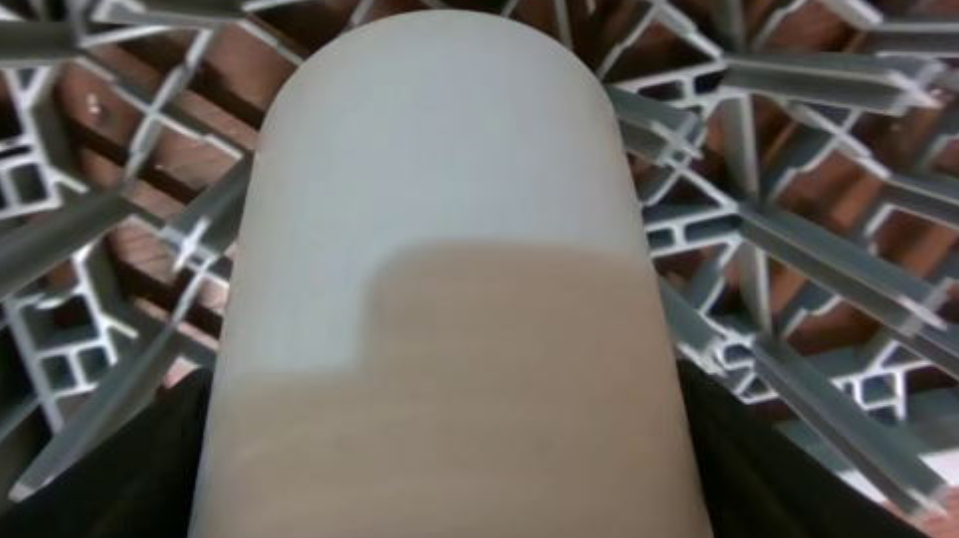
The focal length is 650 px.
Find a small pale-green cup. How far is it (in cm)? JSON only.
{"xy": [447, 289], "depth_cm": 7.4}
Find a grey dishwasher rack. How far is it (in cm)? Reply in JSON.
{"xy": [40, 130], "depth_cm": 20.8}
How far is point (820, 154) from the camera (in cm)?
21.1
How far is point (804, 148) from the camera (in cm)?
21.8
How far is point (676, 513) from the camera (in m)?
0.071
